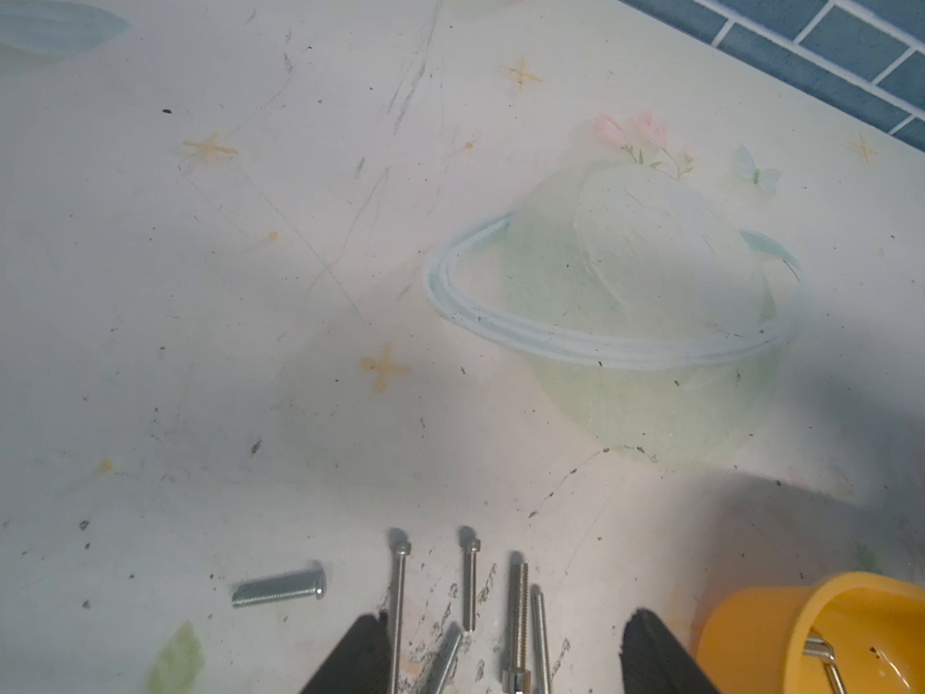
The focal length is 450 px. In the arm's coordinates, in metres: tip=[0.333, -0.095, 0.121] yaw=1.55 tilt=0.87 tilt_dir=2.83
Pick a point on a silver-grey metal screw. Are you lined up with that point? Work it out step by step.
Silver-grey metal screw: at (401, 547)
Spot straight below the gripper: (423, 578)
Error right in the picture ~ -0.010 m
Error up in the picture ~ 0.011 m
Picture right, in the arm's axes = (cos(yaw), sin(yaw)) = (cos(1.55), sin(1.55)) = (0.021, 1.000)
Picture up, in the arm's axes = (-sin(yaw), cos(yaw)) = (-1.000, 0.021)
Move = error right * picture right + error up * picture up = -0.010 * (0.021, 1.000) + 0.011 * (-1.000, 0.021) = (-0.011, -0.010) m
Goal = tip + move = (0.333, -0.095) + (-0.011, -0.010) = (0.322, -0.105) m
Distance to move = sqrt((-0.011)**2 + (-0.010)**2) = 0.015 m
Lined up (within 0.02 m)? 0.015 < 0.02, so yes
